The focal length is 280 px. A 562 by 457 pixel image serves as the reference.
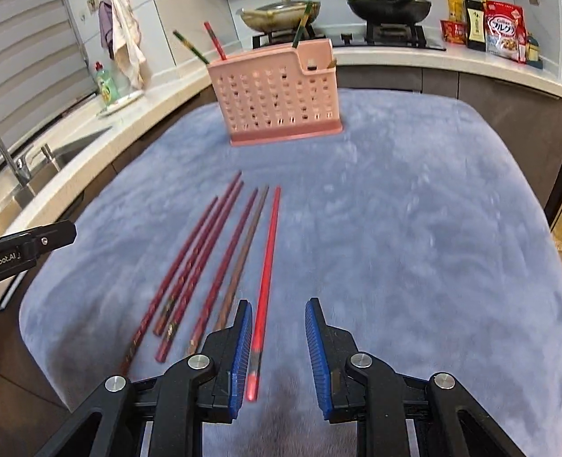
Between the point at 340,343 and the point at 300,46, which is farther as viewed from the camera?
the point at 300,46

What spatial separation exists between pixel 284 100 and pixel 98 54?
41.20 inches

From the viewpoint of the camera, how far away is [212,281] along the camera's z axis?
0.822ft

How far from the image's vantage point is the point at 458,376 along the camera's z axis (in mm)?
146

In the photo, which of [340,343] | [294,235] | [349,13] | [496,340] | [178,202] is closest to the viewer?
[340,343]

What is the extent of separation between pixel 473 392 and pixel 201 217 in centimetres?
32.3

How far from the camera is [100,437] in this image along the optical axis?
41mm

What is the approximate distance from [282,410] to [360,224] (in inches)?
7.26

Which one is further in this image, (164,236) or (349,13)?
(349,13)

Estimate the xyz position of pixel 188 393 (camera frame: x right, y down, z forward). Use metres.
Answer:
(-0.025, 0.044, 0.062)

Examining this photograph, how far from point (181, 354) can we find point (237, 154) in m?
0.307

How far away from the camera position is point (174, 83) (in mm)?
821

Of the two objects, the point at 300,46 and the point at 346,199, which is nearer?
the point at 346,199

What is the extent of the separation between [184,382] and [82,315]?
27.4 cm

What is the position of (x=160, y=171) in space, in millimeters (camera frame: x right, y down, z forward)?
(-206, -100, 439)

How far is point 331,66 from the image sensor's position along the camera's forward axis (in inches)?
13.65

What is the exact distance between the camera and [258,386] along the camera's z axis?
17.5 cm

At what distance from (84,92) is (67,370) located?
1.207 m

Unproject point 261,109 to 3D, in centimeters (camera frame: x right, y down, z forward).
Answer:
(-2.9, -17.9, 39.1)

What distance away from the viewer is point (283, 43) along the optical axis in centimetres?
91.3

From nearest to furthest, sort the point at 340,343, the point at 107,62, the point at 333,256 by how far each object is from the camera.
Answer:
the point at 340,343 → the point at 333,256 → the point at 107,62

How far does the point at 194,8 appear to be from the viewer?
842 millimetres

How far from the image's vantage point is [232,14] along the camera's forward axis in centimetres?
110.6
